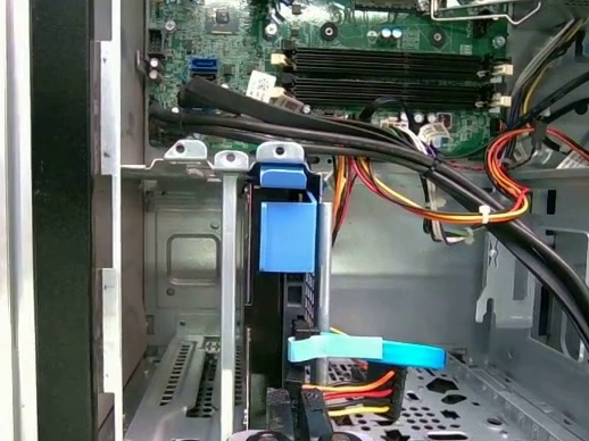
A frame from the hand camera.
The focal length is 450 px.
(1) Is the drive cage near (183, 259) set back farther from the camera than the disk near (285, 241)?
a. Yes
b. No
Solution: a. Yes
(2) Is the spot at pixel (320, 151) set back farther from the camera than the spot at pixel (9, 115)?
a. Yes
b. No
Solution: b. No
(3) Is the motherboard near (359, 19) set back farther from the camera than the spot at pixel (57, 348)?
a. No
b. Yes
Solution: b. Yes
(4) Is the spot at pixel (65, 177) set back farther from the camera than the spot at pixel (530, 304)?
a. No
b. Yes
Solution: a. No
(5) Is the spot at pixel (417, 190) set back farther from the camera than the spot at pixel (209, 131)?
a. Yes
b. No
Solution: a. Yes
